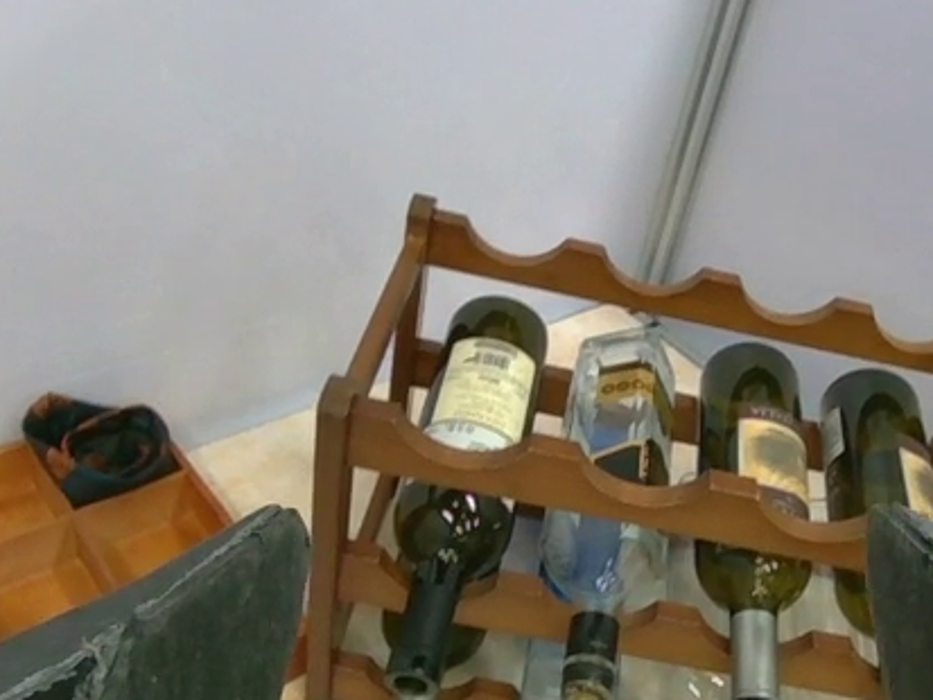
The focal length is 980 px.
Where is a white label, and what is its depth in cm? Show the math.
Location: (477, 423)
Opposite edges: (440, 382), (526, 411)
Size in the image = √((526 - 440)² + (411 - 382)²) = 91 px
Actual size ≈ 5.9 cm
Distance from the camera = focal length × actual size / size in the image = 980 × 5.9 / 91 = 63.5 cm
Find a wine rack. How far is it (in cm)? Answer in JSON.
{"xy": [543, 475], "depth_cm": 51.2}
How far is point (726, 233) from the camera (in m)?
1.062
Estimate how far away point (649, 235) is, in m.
1.118
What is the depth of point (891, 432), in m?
0.681
